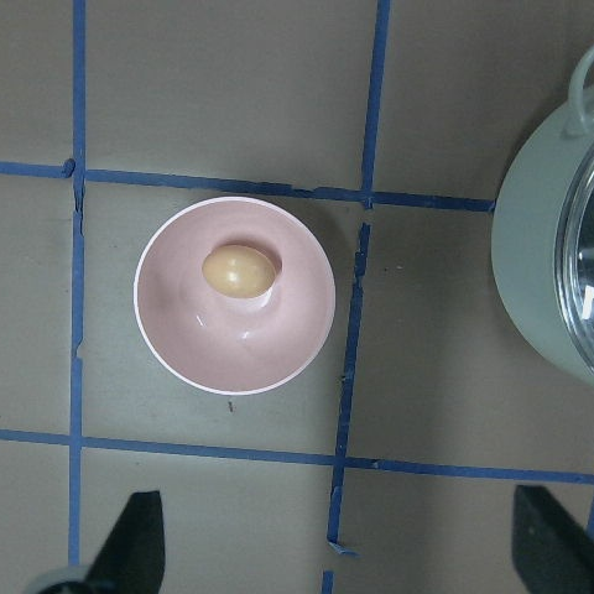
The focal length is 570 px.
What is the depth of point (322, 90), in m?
0.46
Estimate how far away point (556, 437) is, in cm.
51.0
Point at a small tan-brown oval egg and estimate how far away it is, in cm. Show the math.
Pixel: (238, 271)
Opposite edges: (203, 271), (275, 271)
Apparent size = 275 - 203 = 72 px
Actual size ≈ 5.6 cm
Depth = focal length · actual size / apparent size = 570 · 5.6 / 72 = 44.3 cm
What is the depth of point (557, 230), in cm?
35.6
